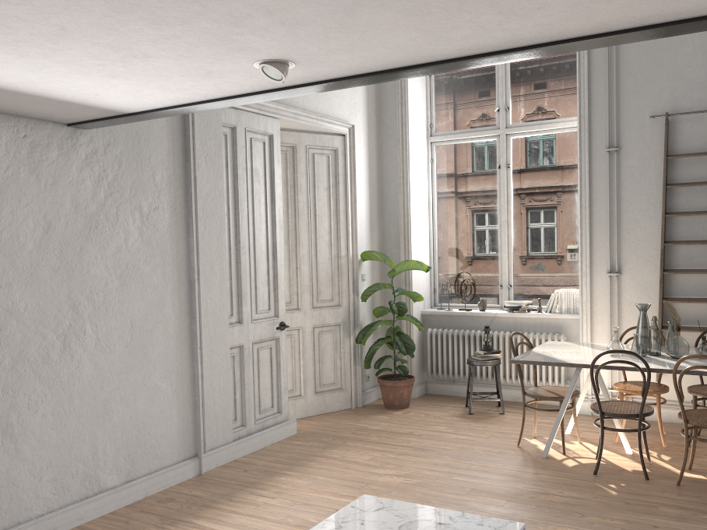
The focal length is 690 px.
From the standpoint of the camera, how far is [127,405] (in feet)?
15.1

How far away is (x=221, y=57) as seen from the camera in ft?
9.42

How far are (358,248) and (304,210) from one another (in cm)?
80

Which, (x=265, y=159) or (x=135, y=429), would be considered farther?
(x=265, y=159)

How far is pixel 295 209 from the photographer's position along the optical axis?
22.1 feet

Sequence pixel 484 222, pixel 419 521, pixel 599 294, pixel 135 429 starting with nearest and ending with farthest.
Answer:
pixel 419 521 < pixel 135 429 < pixel 599 294 < pixel 484 222

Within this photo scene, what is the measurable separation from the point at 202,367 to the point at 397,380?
2.38 m

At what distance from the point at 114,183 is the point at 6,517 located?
210 cm

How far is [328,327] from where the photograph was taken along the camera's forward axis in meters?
6.98

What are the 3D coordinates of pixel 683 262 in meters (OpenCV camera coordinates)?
(2.95, -0.02, 6.13)

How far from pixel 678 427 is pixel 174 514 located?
14.2ft

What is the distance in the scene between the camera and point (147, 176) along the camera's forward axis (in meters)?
4.80

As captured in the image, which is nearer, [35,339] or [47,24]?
[47,24]

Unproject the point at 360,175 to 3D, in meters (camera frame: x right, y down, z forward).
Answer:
(0.07, -0.94, 7.29)

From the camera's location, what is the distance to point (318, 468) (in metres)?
5.20

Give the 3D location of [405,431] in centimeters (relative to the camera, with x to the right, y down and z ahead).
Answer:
(47, 150, 618)

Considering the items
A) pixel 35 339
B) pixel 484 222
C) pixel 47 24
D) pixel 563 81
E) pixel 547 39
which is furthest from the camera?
pixel 484 222

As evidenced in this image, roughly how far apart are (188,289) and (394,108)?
3504mm

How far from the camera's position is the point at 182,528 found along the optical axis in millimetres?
4147

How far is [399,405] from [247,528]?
3.10 m

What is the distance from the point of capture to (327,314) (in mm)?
6942

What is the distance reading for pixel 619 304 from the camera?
6421 mm

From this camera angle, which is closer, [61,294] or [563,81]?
[61,294]
